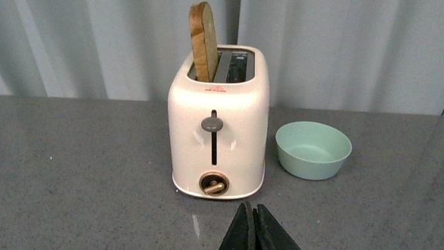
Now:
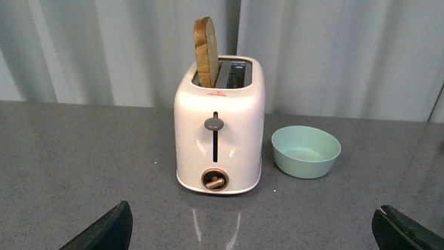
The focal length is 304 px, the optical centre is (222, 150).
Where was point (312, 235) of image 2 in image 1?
[321, 246]
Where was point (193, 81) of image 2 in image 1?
[189, 75]
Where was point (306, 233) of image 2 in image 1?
[314, 243]
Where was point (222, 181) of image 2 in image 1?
[222, 185]
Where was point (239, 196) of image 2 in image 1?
[240, 201]
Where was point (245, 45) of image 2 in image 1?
[247, 33]
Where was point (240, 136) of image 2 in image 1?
[242, 137]
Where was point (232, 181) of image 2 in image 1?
[233, 185]
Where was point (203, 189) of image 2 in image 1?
[201, 194]
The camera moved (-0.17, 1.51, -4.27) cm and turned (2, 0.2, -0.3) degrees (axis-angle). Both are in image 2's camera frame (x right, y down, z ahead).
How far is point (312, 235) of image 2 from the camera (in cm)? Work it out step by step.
In image 1: (321, 246)
Lens distortion: small
Corrected for the turn = (321, 246) rotated by (-2, -0.2, 0.3) degrees = (320, 258)
Shift in y = 258 − 235 = 23 px
Pixels from centre = 258 − 150 = 108 px
Depth = (focal length × move down − pixels from centre × move ahead) ÷ shift = (304 × 1.51 − 108 × (-4.27)) ÷ 23 = (459.04 − (-461.16)) ÷ 23 = 920.2 ÷ 23 = 40.0 cm
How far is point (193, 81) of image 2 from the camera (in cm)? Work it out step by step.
In image 1: (189, 75)
Lens distortion: small
Corrected for the turn = (189, 75) rotated by (-2, -0.2, 0.3) degrees = (189, 86)
Shift in y = 86 − 81 = 5 px, too small to triangulate
Depth by eye ≈ 44.6 cm
